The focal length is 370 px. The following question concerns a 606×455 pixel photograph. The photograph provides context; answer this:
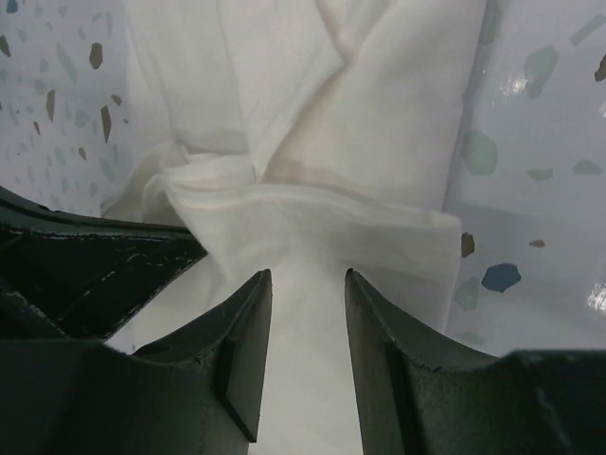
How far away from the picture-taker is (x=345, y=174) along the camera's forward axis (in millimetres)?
156

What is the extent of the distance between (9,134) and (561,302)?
45.1cm

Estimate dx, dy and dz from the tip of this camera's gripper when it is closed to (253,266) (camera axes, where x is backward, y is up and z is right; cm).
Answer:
(-3.8, 0.1, -2.7)

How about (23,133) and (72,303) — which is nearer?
(72,303)

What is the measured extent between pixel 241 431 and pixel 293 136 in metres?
0.114

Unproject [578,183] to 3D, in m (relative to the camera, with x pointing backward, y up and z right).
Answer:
(-0.136, 0.018, 0.099)

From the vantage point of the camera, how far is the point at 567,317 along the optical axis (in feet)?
0.492

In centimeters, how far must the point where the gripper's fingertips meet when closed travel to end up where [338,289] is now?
3.3

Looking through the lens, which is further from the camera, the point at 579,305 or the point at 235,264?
the point at 235,264

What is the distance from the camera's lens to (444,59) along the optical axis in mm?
135

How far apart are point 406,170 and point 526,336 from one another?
9.0cm

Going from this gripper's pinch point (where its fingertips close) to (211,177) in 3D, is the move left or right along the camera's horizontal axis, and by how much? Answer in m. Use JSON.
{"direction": "left", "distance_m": 0.045}

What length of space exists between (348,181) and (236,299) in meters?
0.073

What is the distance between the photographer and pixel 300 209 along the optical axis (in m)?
0.159

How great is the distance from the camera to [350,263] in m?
0.164

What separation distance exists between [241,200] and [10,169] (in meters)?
0.338

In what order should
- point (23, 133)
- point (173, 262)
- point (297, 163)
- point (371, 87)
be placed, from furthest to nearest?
point (23, 133) → point (173, 262) → point (297, 163) → point (371, 87)

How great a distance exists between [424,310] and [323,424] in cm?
11.0

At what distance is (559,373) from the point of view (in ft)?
0.104

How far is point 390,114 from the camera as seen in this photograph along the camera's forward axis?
0.141m

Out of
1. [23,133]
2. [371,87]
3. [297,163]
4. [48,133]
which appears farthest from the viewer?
[23,133]

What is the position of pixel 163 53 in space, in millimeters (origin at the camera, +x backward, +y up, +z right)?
(-214, 104, -85)

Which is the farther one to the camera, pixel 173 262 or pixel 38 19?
pixel 38 19

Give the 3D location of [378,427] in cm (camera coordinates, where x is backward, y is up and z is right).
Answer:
(-7.8, -4.1, 1.4)

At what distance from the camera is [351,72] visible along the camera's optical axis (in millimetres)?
140

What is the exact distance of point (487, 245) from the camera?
15.8 cm

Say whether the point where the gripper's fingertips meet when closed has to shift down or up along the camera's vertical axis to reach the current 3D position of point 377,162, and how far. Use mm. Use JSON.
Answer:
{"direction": "up", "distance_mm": 46}
